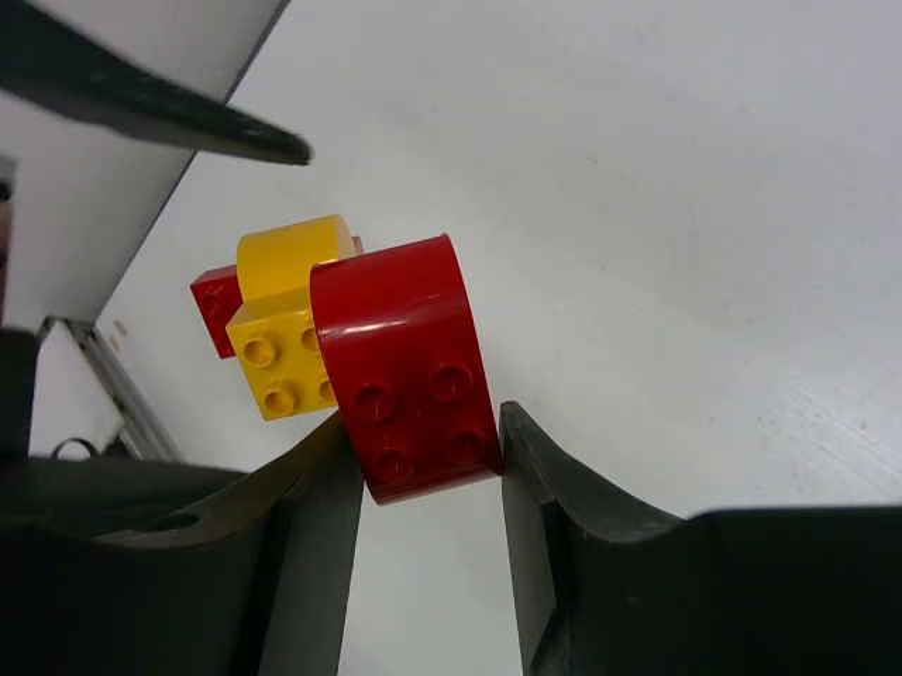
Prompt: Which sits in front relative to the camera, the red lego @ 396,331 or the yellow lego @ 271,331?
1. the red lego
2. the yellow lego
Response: 1. the red lego

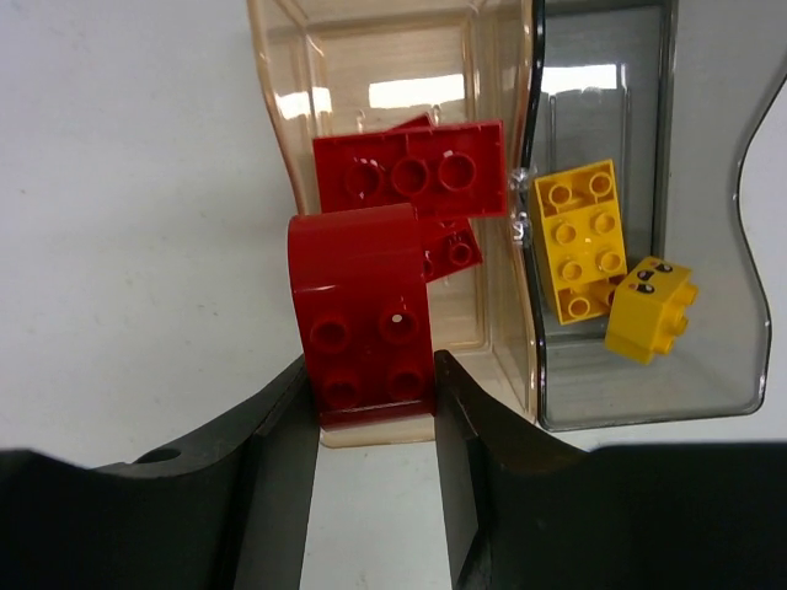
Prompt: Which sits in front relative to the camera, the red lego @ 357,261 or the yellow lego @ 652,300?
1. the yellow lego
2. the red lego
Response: 2. the red lego

